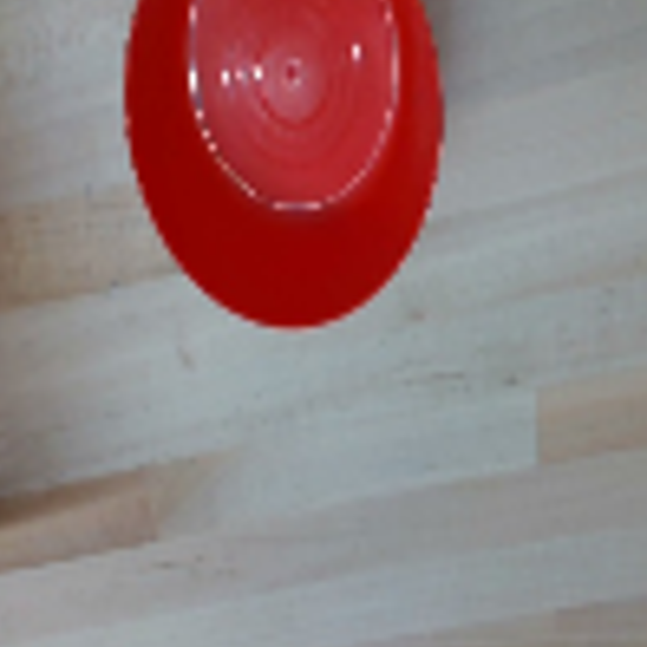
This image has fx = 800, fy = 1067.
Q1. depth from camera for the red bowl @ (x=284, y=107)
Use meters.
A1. 0.33 meters

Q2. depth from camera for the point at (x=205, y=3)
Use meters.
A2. 0.32 meters

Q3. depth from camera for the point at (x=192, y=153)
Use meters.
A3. 0.33 meters

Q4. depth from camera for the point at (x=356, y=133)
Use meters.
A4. 0.33 meters

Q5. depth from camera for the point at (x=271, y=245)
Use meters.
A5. 0.33 meters

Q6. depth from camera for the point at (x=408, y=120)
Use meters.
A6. 0.32 meters

